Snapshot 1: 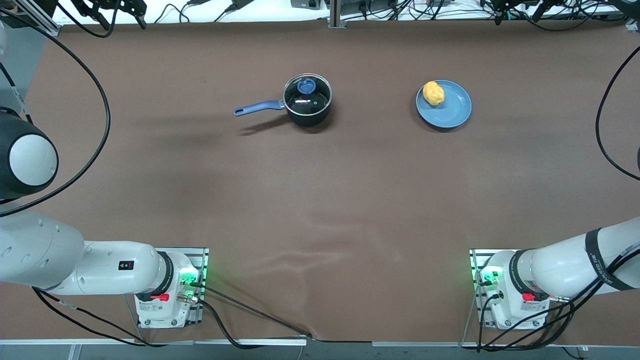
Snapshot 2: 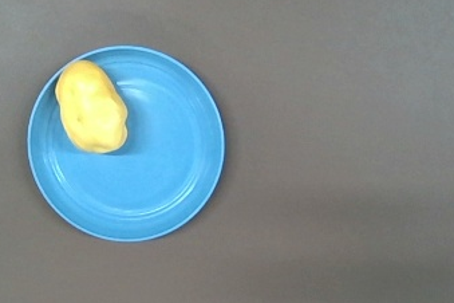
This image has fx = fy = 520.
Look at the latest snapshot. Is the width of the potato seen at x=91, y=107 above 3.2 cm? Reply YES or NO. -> YES
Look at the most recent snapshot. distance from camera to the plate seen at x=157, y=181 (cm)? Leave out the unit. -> 54.0
